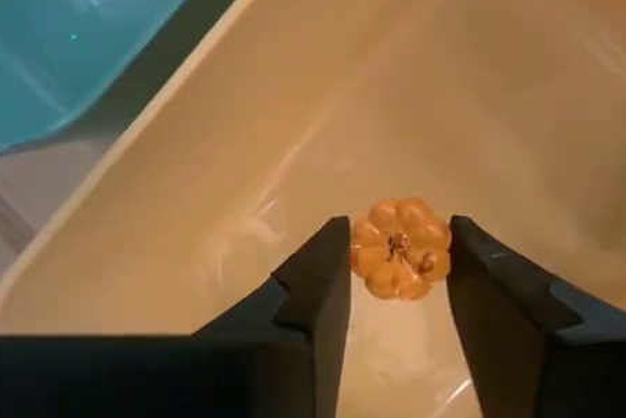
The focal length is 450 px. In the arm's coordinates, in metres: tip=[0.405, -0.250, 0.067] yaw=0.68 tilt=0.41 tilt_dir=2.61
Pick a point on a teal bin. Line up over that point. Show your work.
Teal bin: at (73, 6)
Going straight down, the gripper lands at: (407, 243)
Gap right in the picture: about -0.136 m
Gap up in the picture: about 0.084 m
Picture right, in the arm's axes = (cos(yaw), sin(yaw)) = (cos(0.68), sin(0.68)) = (0.778, 0.629)
Picture up, in the arm's axes = (-sin(yaw), cos(yaw)) = (-0.629, 0.778)
Move = gap right * picture right + gap up * picture up = -0.136 * (0.778, 0.629) + 0.084 * (-0.629, 0.778) = (-0.159, -0.020) m
Goal = tip + move = (0.405, -0.250) + (-0.159, -0.020) = (0.246, -0.270) m
Distance to move = sqrt((-0.159)^2 + (-0.020)^2) = 0.160 m
Lined up before the move (within 0.02 m)? 0.160 >= 0.02, so no
